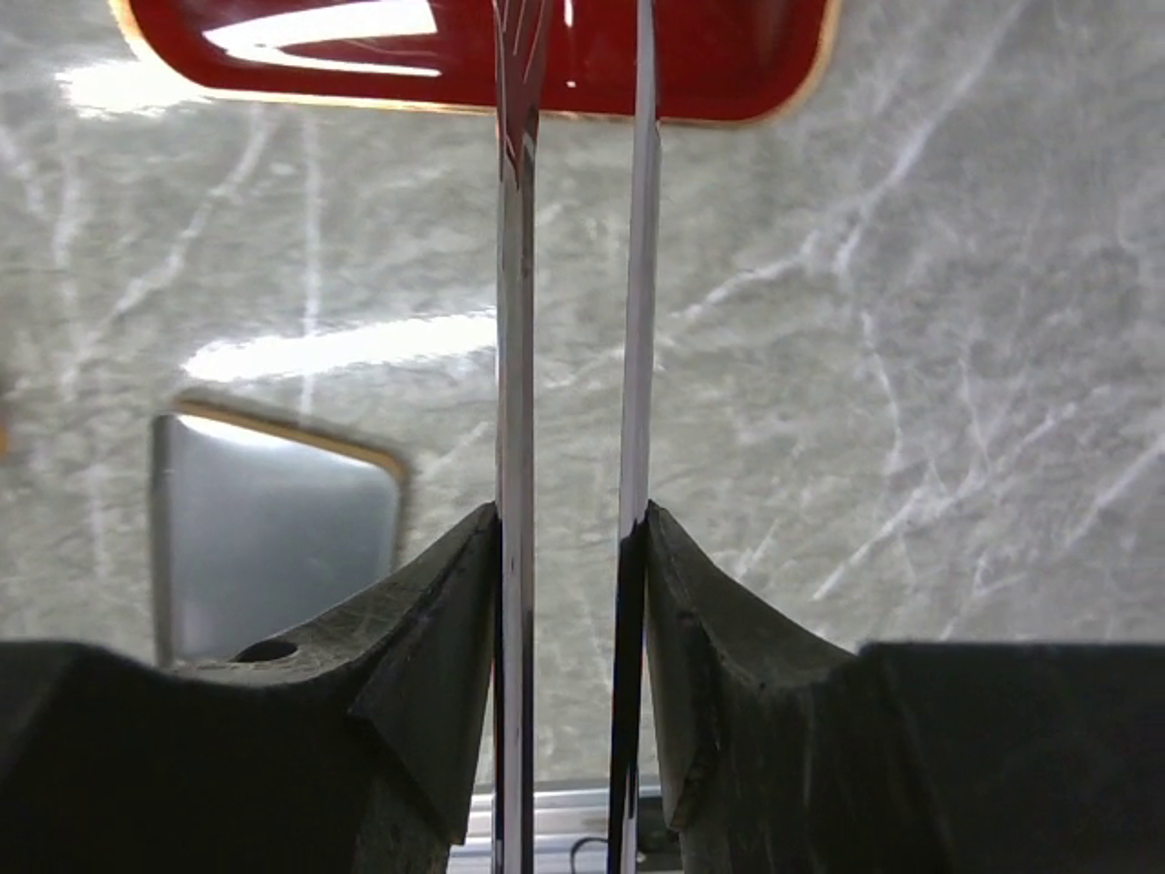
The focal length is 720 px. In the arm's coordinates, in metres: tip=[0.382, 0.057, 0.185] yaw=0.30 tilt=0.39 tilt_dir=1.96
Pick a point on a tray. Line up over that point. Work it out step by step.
Tray: pixel (729, 55)
Going straight down, the gripper lands at: (603, 286)
Error right in the image ≈ 0.046 m
Error up in the image ≈ 0.086 m
Image right, in the arm's axes = (cos(yaw), sin(yaw)) = (cos(0.30), sin(0.30)) = (0.955, 0.296)
Image up, in the arm's axes = (-sin(yaw), cos(yaw)) = (-0.296, 0.955)
Move = error right × image right + error up × image up = 0.046 × (0.955, 0.296) + 0.086 × (-0.296, 0.955) = (0.018, 0.096) m
Goal = tip + move = (0.382, 0.057) + (0.018, 0.096) = (0.400, 0.153) m
Length of the move = √(0.018² + 0.096²) = 0.098 m
Lined up before the move (within 0.02 m)? 0.098 ≥ 0.02, so no
